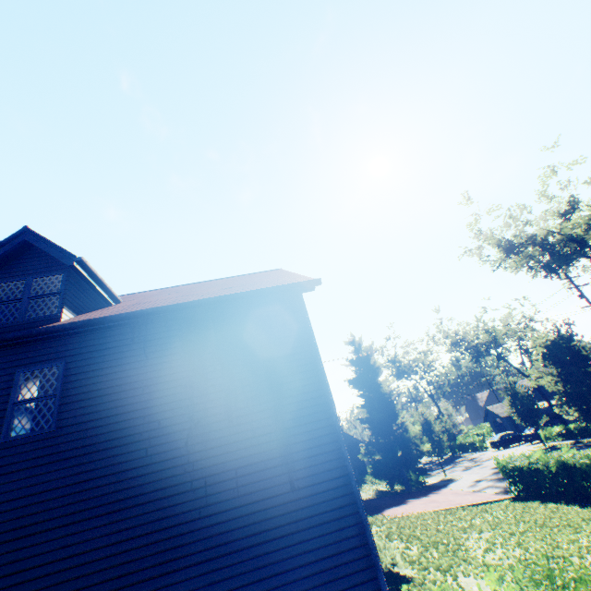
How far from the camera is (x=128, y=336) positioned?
7594 millimetres

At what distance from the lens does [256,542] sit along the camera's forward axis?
18.4 feet

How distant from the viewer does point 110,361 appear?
285 inches

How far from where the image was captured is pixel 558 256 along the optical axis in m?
24.1

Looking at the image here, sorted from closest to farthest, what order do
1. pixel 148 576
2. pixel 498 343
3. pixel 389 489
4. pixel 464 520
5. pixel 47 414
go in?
pixel 148 576, pixel 47 414, pixel 464 520, pixel 389 489, pixel 498 343

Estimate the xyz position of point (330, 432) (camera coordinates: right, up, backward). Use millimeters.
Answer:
(780, -3091, -6660)

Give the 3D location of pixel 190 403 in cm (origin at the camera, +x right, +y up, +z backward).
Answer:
(-242, -249, -684)

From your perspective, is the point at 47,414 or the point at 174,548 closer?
the point at 174,548

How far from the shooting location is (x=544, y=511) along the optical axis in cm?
1148

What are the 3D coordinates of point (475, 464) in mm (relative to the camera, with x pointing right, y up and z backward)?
(18624, -17570, -30641)

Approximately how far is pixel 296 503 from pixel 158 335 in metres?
5.06

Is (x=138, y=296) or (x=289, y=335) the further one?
(x=138, y=296)

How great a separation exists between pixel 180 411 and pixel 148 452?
969mm

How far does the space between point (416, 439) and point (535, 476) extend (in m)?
11.4

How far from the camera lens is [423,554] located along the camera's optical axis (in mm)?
7461

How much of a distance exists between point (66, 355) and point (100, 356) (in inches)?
31.9

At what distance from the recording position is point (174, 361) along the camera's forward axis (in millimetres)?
7320

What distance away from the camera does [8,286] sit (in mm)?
8898

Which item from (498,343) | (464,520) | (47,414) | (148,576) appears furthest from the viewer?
(498,343)

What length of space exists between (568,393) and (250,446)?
619 inches

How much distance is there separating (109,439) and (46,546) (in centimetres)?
187

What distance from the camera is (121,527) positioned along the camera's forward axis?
562 cm
